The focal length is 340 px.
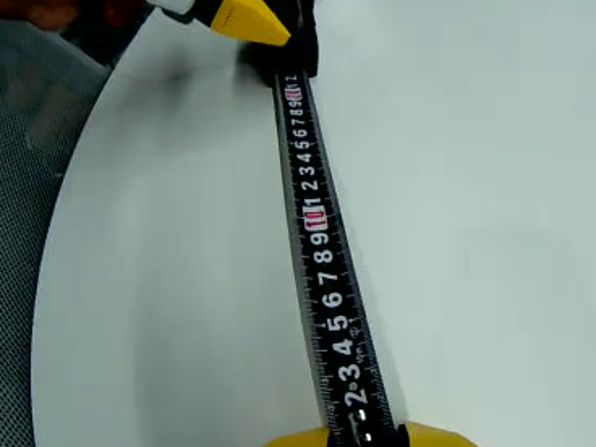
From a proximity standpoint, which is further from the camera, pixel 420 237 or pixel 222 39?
pixel 222 39

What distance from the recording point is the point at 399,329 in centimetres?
13.2

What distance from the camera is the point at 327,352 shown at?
0.12 meters

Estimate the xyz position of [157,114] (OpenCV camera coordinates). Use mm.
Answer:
(-118, -90, 256)

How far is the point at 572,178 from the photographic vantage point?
0.15 m

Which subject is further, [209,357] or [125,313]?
[125,313]

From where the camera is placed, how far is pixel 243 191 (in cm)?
18.8

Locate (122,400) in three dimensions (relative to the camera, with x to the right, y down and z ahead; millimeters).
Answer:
(-96, 84, 142)

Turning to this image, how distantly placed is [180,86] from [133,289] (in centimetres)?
18.1

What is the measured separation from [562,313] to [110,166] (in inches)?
11.97

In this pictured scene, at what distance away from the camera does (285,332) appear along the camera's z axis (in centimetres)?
14.2

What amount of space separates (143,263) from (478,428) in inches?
7.30

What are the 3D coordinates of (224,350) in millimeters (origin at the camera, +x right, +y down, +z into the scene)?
(-35, 55, 144)

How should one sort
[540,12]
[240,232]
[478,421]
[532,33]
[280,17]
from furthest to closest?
[540,12]
[532,33]
[280,17]
[240,232]
[478,421]

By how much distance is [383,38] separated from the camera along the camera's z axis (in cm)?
24.9

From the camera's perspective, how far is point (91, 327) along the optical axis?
16.8 centimetres

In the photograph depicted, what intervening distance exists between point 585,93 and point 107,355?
14.64 inches

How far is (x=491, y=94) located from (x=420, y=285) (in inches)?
5.91

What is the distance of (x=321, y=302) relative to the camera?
0.13 meters

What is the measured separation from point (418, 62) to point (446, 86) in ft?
0.11

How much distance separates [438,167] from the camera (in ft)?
0.56

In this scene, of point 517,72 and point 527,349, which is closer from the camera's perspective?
point 527,349

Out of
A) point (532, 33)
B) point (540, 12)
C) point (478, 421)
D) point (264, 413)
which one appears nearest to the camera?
point (478, 421)
